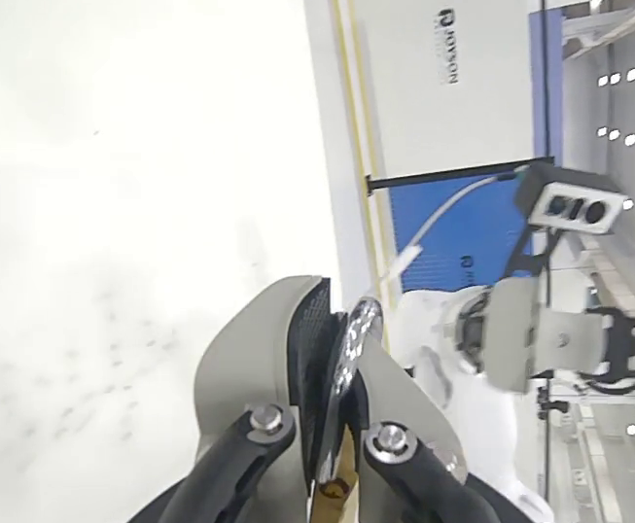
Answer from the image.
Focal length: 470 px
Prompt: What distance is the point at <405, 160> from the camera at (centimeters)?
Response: Its depth is about 286.5 cm.

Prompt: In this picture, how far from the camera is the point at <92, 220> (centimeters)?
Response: 27.1 cm, roughly.

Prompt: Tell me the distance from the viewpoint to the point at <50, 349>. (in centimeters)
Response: Its depth is about 23.6 cm.

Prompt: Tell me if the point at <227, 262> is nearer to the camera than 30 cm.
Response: No

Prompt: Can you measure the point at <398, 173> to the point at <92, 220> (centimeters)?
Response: Around 276.2 cm, point to point.

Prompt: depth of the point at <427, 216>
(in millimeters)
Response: 2941 mm, roughly.

